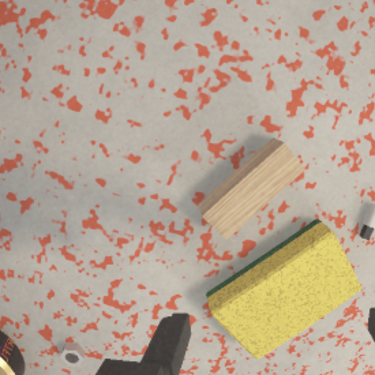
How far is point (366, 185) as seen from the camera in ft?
0.819

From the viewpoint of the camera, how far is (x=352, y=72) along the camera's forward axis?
0.221 metres

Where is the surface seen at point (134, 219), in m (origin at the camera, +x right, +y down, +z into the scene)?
(-0.038, 0.022, 0.241)

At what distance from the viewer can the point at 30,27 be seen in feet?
0.644

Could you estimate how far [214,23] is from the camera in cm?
20.6

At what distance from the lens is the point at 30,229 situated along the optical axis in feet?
0.775

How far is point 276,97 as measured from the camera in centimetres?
22.4

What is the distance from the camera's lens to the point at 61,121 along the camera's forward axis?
0.217 metres

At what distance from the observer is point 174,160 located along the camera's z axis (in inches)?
9.11

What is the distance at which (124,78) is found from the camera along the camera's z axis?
213 mm
